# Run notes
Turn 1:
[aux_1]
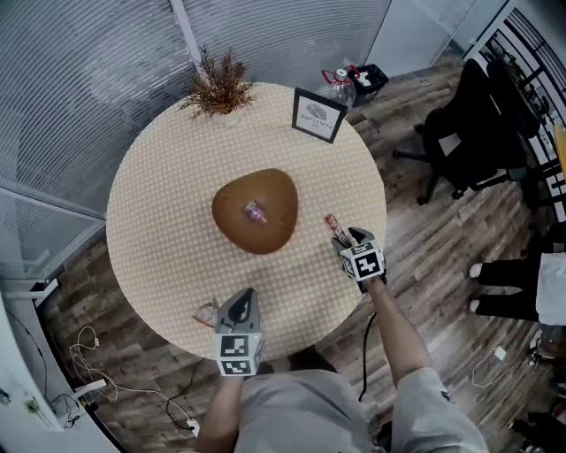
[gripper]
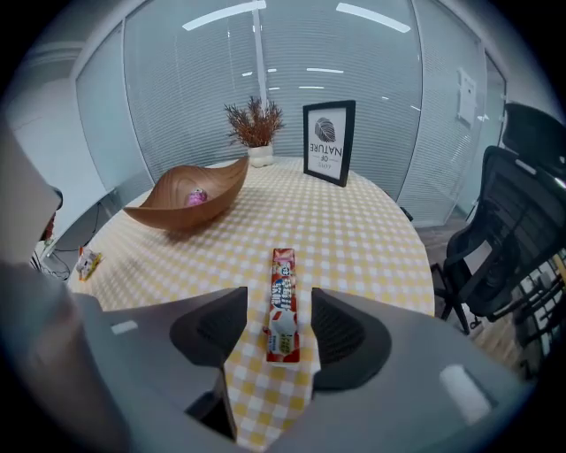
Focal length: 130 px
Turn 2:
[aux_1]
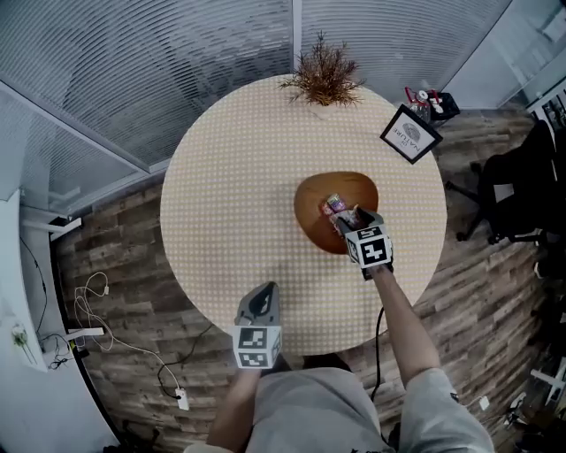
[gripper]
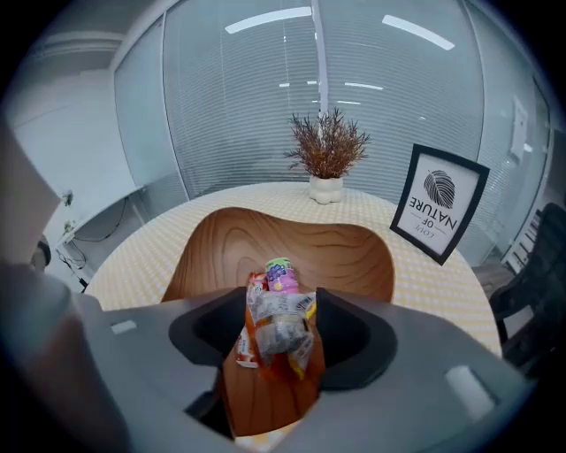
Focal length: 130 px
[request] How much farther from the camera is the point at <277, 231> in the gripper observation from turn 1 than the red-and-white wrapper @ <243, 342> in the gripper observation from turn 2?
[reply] 10cm
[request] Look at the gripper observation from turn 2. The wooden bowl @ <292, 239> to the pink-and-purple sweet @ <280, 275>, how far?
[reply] 7cm
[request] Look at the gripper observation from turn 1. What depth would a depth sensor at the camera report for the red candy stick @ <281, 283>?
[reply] 13cm
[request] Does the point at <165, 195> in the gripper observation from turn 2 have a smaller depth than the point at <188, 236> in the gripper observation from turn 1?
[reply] no
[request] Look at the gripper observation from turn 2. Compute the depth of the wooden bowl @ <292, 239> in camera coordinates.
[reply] 21cm
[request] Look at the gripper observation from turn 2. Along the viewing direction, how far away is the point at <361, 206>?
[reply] 38cm
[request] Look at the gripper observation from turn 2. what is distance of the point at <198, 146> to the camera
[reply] 75cm
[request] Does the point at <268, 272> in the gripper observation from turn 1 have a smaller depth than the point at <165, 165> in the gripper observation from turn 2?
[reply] yes
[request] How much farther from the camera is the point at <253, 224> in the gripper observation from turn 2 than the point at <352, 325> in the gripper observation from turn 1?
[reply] 17cm
